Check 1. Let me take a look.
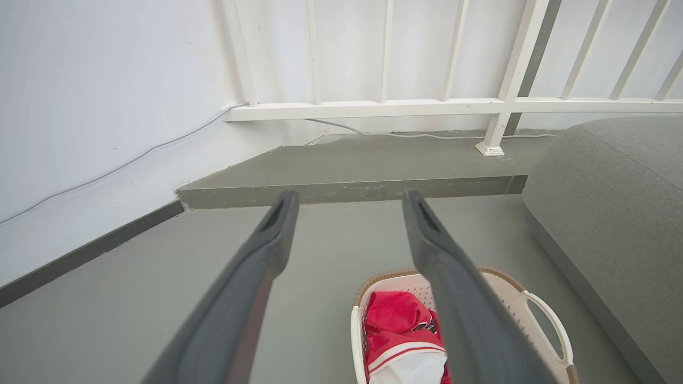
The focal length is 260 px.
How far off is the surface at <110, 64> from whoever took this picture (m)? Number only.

0.528

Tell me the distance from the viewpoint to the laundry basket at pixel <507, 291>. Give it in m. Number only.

0.436

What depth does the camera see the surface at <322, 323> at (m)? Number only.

0.517

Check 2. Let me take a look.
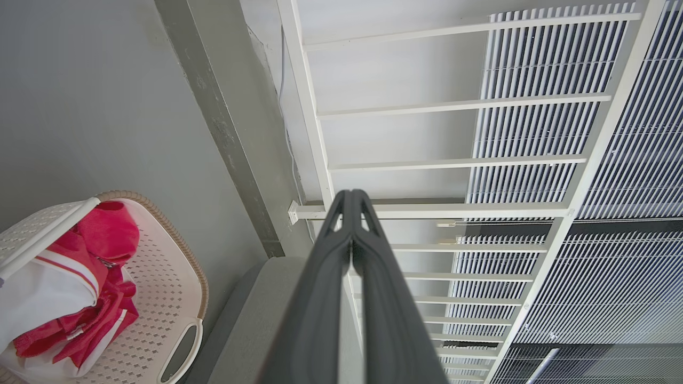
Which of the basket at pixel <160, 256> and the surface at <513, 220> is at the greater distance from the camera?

surface at <513, 220>

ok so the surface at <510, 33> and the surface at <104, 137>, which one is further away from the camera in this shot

surface at <510, 33>

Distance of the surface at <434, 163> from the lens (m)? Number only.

0.835

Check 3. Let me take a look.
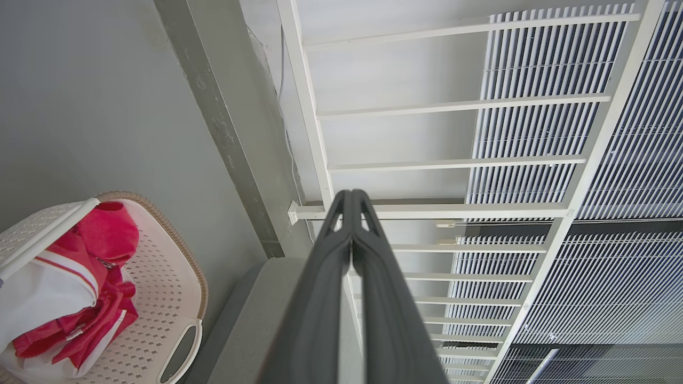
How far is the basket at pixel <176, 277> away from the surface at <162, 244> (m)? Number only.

0.083

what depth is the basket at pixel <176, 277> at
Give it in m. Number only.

0.464

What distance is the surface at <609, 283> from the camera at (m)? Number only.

1.175

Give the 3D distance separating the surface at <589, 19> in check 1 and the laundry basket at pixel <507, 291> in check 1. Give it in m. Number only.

0.996

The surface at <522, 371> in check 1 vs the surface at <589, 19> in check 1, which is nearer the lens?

surface at <522, 371> in check 1

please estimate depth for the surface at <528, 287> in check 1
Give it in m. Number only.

0.560

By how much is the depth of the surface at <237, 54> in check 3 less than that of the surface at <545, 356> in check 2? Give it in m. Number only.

0.839

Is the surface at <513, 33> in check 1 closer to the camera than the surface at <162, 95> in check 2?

No.

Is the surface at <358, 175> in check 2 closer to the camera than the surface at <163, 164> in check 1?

No.

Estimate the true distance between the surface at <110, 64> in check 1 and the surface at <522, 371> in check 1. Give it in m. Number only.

0.767

